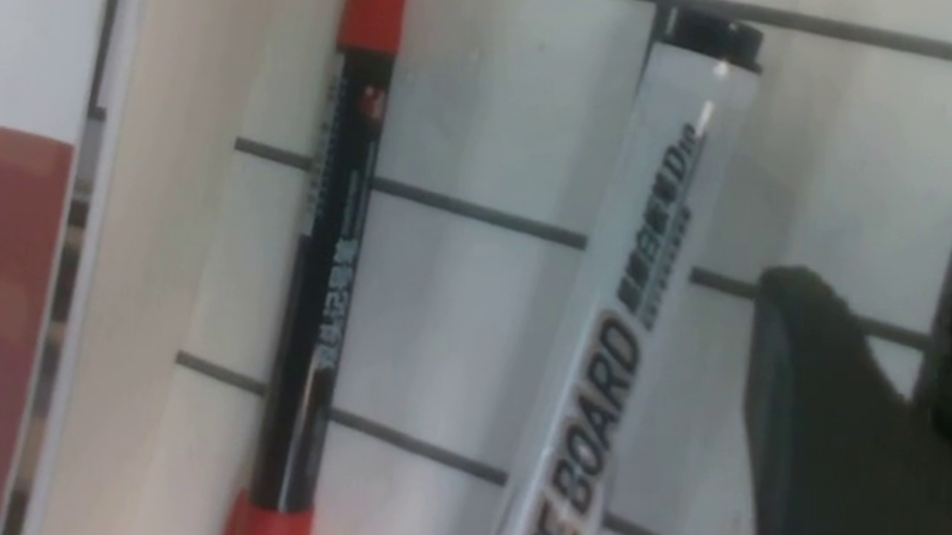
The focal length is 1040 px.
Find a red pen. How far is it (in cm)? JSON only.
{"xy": [272, 511], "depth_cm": 17.2}
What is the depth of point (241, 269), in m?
0.185
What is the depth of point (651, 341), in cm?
14.9
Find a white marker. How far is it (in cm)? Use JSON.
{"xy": [698, 88], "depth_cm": 14.5}
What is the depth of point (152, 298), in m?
0.175
